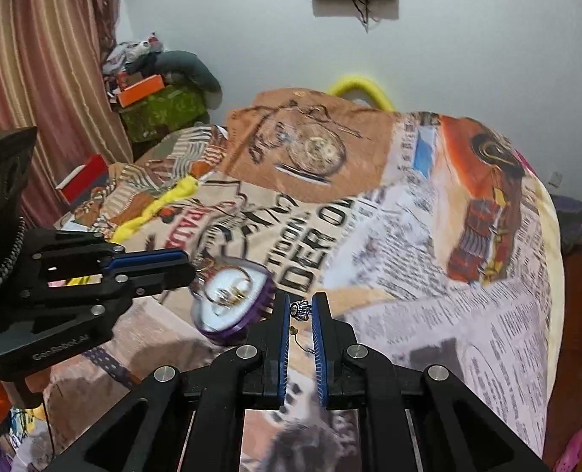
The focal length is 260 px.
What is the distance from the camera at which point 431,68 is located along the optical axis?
90.7 centimetres

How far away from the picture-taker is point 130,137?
4.914ft

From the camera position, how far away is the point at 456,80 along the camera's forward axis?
88.4 cm

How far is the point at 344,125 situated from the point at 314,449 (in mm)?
637

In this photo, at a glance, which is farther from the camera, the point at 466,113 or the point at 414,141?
the point at 466,113

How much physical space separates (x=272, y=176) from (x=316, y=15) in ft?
3.45

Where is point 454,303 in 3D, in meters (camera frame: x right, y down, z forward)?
(0.177, 0.074, 0.240)

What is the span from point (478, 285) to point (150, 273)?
1.117 ft

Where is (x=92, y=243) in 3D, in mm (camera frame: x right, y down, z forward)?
(-140, 5, 148)

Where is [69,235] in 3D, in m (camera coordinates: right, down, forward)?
(-0.164, 0.000, 0.143)

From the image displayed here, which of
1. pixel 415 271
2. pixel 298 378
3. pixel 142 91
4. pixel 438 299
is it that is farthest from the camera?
pixel 142 91

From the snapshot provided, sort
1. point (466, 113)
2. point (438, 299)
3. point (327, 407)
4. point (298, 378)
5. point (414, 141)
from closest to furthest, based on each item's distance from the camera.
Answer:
point (327, 407) → point (298, 378) → point (438, 299) → point (414, 141) → point (466, 113)

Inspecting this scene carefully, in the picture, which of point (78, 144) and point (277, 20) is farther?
point (78, 144)

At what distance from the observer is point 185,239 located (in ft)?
1.21

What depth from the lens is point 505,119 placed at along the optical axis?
2.849 ft

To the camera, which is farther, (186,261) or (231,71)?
(231,71)

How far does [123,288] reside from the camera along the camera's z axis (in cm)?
11.7

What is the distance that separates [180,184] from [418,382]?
2.114 ft

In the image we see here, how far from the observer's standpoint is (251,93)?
144.1 centimetres

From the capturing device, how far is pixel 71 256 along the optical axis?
0.413 feet

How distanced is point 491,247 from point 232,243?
0.40m

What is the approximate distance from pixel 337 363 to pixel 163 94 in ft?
5.48

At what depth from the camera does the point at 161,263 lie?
146 mm
